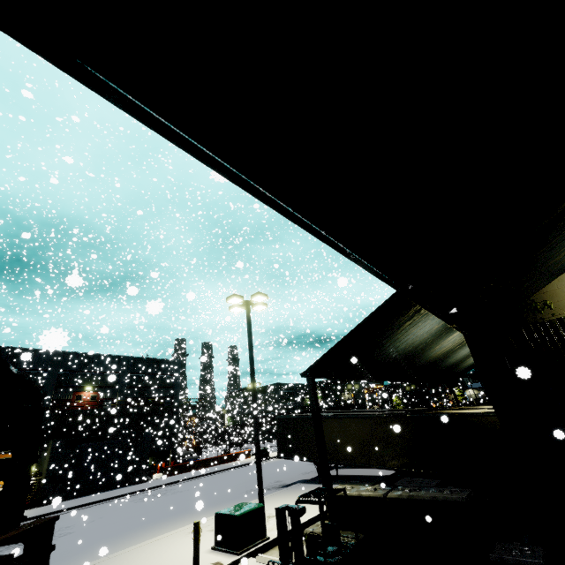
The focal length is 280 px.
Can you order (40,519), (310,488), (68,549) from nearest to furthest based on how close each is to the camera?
(40,519), (68,549), (310,488)

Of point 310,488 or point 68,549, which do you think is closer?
point 68,549

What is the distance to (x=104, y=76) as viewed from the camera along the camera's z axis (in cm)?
130

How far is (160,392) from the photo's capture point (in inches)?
1651

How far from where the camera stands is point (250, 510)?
10.3 meters

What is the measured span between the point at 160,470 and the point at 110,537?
27.1 m

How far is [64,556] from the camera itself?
12.2 m

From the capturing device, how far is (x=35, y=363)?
32.7 metres

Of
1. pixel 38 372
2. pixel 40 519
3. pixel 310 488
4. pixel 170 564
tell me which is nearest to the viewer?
pixel 40 519

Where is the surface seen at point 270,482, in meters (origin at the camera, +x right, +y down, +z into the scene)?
(-0.94, 15.75, 22.25)

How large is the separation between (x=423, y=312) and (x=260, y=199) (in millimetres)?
11291

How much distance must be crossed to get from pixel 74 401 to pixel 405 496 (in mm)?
39806

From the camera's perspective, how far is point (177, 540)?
11500 mm

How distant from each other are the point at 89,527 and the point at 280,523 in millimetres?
17406

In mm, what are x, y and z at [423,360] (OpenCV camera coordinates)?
(8528, 4732, 17109)

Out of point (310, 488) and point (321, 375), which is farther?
point (310, 488)

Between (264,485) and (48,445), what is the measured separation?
2110cm

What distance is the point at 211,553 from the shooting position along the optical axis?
979 cm

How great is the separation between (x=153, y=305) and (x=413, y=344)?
14137mm

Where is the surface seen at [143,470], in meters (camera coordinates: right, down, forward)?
(-14.57, 19.66, 29.61)

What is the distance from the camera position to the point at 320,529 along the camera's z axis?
28.2 ft

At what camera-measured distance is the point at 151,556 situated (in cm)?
1025

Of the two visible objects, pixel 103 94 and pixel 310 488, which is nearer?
pixel 103 94
